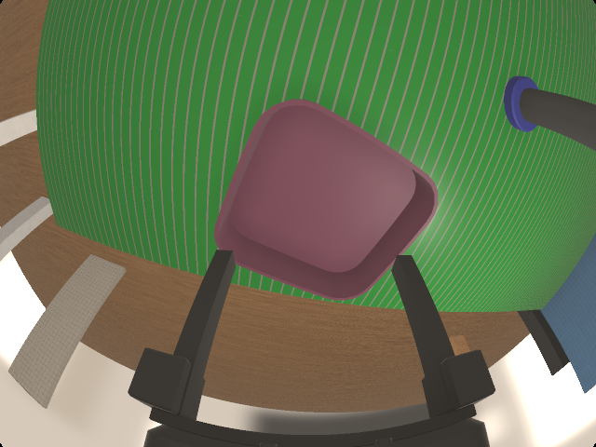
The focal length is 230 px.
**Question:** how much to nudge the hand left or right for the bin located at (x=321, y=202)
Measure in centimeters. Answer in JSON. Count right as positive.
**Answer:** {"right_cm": 1.6}

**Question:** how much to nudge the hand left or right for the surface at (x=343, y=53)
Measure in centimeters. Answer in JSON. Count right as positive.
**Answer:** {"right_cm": 3.6}

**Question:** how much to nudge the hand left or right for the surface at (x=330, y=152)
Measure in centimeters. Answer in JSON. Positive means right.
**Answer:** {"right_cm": 2.4}

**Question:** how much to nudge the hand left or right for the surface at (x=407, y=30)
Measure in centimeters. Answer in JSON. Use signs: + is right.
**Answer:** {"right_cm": 11.5}

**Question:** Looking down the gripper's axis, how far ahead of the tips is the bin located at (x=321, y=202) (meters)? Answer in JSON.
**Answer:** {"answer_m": 0.170}

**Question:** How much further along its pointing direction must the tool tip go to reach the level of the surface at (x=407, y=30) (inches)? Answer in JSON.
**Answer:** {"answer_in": 7.1}

